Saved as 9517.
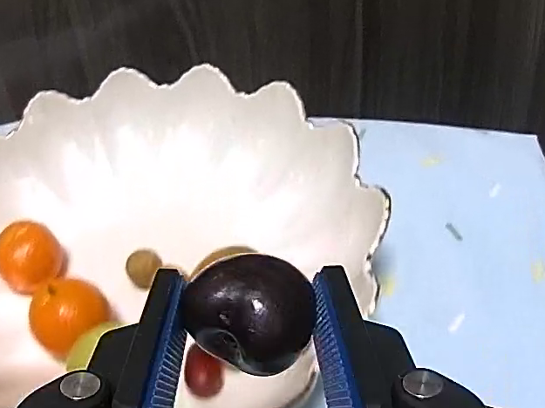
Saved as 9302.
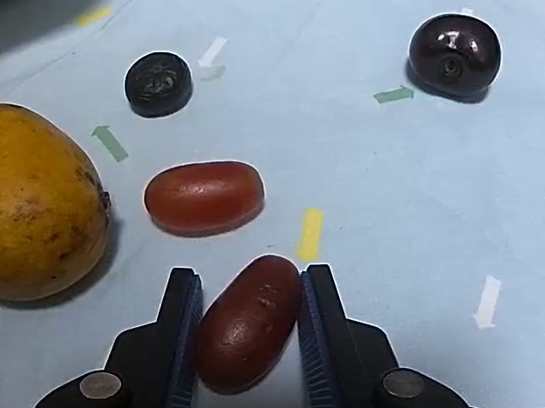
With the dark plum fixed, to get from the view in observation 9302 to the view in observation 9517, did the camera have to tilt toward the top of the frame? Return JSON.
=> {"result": "yes"}
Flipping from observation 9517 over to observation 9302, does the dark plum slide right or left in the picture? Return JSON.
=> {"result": "right"}
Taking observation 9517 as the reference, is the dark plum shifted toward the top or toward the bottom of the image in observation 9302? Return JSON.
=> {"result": "toward the top"}
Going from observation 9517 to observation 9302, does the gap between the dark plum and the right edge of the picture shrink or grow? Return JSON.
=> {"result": "shrink"}
